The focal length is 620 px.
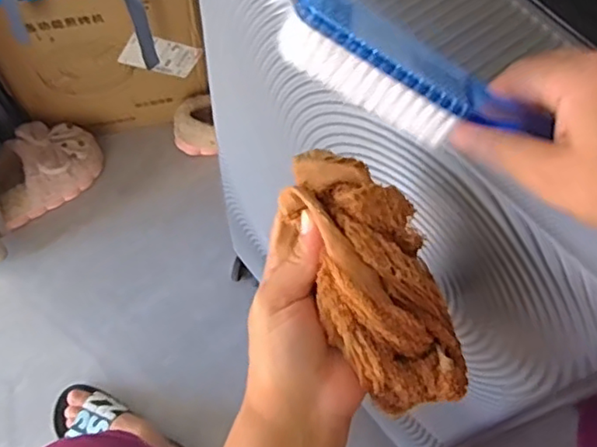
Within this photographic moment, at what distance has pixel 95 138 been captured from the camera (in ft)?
4.42

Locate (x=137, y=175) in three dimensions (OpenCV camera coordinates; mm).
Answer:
(-348, -104, 1351)

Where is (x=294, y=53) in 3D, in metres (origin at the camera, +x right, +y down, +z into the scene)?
(-0.002, -0.073, 0.268)

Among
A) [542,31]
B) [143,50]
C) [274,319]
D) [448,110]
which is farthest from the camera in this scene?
[143,50]

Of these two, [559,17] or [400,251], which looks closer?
[400,251]

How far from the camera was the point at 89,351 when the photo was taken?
1.19 m

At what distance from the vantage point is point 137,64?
115.7 centimetres

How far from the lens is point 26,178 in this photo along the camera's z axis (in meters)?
1.23

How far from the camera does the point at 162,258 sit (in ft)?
4.07

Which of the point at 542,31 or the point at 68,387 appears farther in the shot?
the point at 68,387

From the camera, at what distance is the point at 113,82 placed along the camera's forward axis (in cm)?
122.9

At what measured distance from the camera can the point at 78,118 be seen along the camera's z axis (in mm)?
1313

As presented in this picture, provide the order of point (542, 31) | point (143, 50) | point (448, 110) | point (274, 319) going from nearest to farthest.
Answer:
1. point (448, 110)
2. point (274, 319)
3. point (542, 31)
4. point (143, 50)

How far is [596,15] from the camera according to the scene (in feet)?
1.36

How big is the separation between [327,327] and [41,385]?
1.00 m

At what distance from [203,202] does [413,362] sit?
963mm

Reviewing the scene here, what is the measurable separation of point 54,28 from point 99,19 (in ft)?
0.25

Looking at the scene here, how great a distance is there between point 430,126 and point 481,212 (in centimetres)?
12.4

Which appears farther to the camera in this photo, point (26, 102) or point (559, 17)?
point (26, 102)

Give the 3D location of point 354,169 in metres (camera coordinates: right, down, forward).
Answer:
(0.029, -0.029, 0.331)

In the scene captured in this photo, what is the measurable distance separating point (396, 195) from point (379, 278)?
0.04 m

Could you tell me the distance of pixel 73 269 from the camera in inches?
48.75

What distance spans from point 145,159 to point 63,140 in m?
0.17
